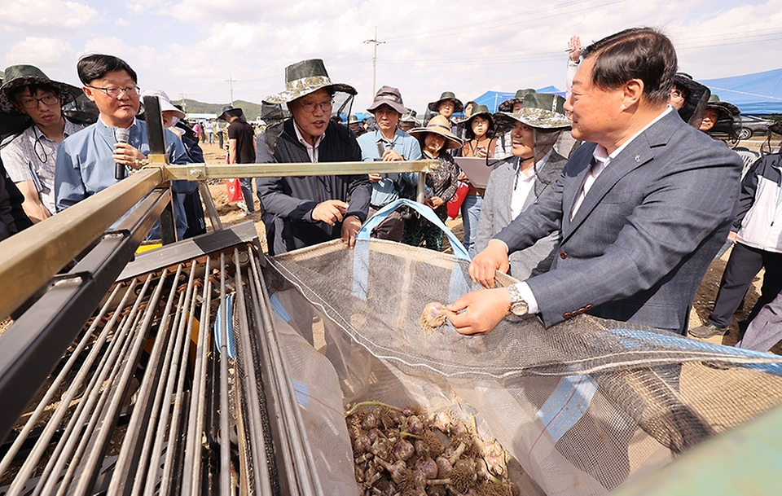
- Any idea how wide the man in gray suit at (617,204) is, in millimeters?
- Looks like 473 millimeters.
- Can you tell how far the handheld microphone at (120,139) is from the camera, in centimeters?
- That's 154.5 centimeters.
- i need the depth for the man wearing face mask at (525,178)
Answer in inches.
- About 82.1 inches from the camera.
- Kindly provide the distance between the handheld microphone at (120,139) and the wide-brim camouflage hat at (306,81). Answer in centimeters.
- I get 72.8 centimeters.
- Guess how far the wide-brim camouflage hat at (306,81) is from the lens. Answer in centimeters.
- The wide-brim camouflage hat at (306,81) sits about 183.5 centimeters away.
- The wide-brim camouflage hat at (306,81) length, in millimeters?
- 381 millimeters.
